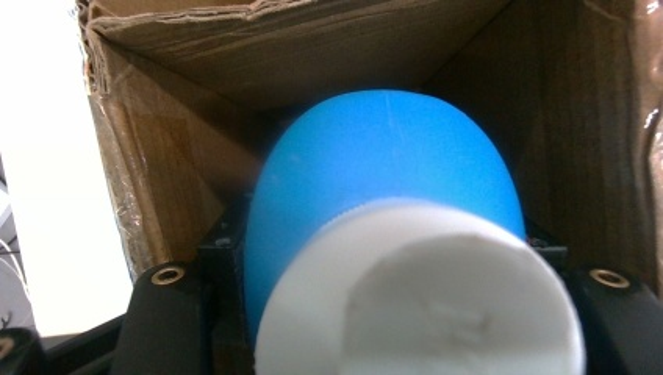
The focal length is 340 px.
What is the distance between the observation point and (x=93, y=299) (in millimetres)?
261

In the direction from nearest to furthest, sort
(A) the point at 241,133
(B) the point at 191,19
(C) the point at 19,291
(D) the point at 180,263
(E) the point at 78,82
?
(B) the point at 191,19 → (D) the point at 180,263 → (A) the point at 241,133 → (E) the point at 78,82 → (C) the point at 19,291

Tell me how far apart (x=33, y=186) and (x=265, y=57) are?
0.282m

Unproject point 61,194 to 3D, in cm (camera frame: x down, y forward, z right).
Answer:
(0.5, 25.6, -20.6)

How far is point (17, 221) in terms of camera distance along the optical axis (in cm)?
26.2

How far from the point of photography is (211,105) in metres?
0.093

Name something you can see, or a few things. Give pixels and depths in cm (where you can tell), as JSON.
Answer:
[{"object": "blue bottle", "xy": [383, 171]}, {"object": "white cap", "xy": [426, 305], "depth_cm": 5.6}, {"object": "box", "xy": [548, 117], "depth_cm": 7.5}]

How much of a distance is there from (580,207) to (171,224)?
87 millimetres

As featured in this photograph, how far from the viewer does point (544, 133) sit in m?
0.077

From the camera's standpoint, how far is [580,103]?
0.073 meters

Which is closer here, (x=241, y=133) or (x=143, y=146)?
(x=143, y=146)

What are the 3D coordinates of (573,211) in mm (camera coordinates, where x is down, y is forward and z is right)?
(5, 74, 53)

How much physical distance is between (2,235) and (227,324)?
38.7cm

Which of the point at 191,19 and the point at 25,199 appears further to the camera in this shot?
the point at 25,199

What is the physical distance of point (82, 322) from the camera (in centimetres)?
26.4

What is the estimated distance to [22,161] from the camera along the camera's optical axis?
257mm

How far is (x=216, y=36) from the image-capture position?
0.199 ft

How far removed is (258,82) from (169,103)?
2.7 cm
